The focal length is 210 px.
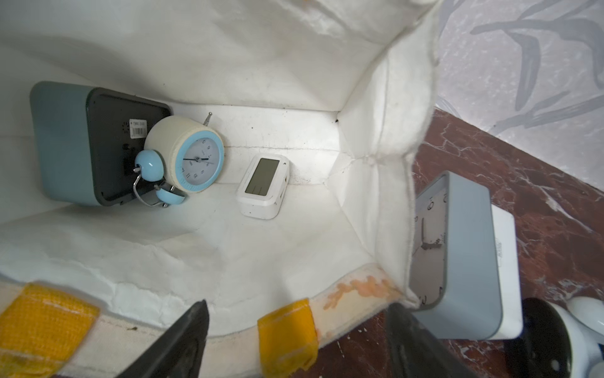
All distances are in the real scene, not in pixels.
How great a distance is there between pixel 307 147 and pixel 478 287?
0.817 feet

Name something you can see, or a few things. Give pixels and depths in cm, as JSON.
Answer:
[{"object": "blue-grey square clock", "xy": [65, 140], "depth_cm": 16.8}, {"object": "twin-bell alarm clock", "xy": [192, 156], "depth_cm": 25.3}, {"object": "white digital clock", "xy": [263, 185], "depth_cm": 27.0}]

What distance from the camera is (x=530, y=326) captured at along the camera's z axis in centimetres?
20.3

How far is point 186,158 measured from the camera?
0.803ft

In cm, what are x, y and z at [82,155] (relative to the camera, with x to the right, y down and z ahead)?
(-17.2, -2.6, 17.2)

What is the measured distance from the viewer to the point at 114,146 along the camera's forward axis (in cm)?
19.6

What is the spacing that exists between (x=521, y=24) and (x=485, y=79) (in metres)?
0.09

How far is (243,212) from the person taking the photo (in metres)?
0.27

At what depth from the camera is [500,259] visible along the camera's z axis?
0.694 feet

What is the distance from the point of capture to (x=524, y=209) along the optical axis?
33.8cm

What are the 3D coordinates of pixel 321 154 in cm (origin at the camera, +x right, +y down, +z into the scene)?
(4.2, -5.2, 33.6)

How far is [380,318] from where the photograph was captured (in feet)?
0.78

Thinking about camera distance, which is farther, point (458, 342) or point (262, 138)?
point (262, 138)

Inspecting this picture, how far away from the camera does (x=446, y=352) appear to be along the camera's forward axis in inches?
2.57

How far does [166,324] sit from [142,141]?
18.5 centimetres

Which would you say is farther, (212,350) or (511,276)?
(511,276)

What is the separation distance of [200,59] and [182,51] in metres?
0.02

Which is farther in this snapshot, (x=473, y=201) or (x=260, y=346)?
(x=473, y=201)
